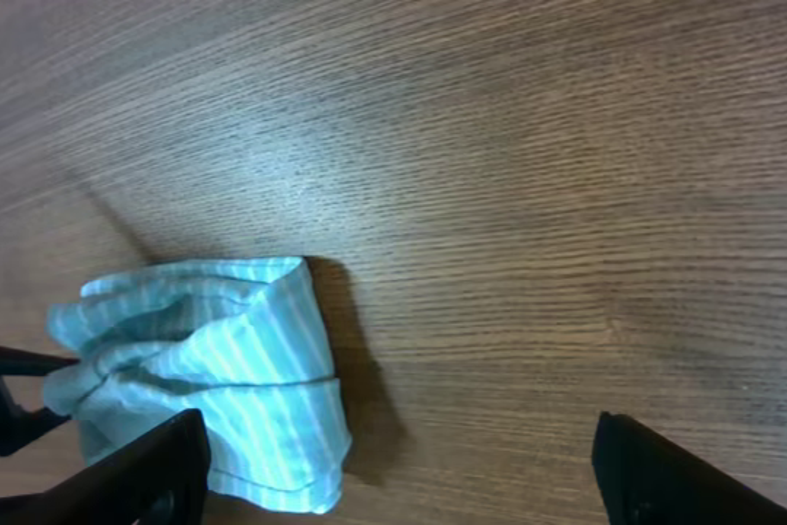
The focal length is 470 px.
Looking through the camera, the striped cloth @ [178, 341] is about 21.0 cm away.
With respect to the fingers, the striped cloth @ [178, 341] is located on the left.
